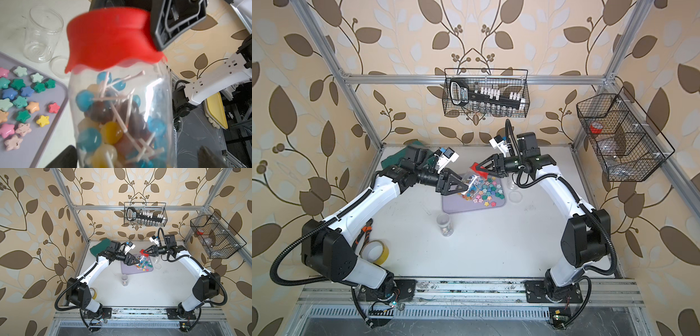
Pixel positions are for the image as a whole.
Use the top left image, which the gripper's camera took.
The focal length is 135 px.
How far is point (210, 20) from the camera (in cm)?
60.6
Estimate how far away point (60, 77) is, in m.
0.36
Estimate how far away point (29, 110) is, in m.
0.28
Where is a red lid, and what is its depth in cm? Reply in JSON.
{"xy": [110, 39], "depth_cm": 7.7}
